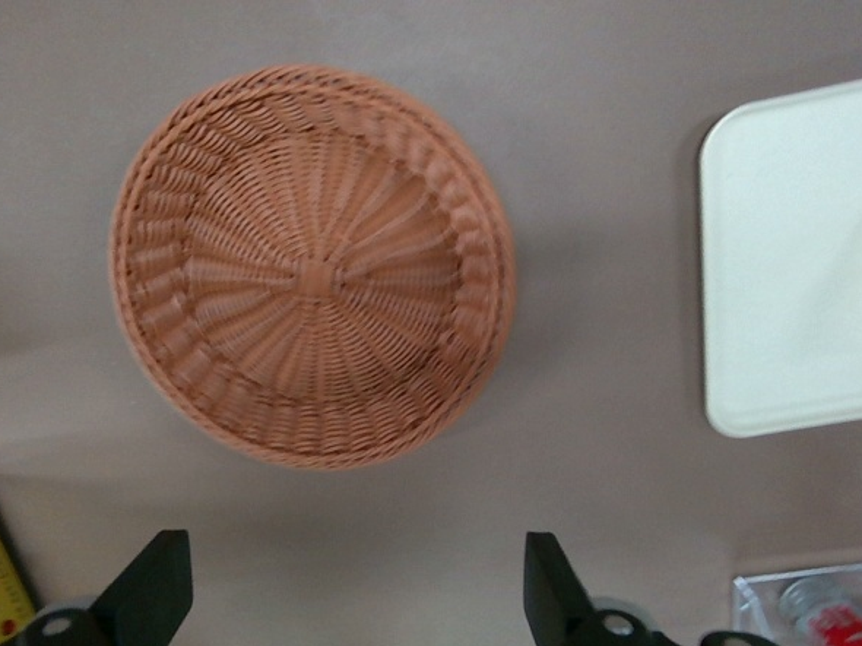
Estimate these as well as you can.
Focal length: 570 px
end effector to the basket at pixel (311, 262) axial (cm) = 29.7
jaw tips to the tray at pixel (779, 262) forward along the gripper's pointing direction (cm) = 29.3
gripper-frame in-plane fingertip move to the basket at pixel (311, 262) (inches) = left by 2.3 / up by 3.1
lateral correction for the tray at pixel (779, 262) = right
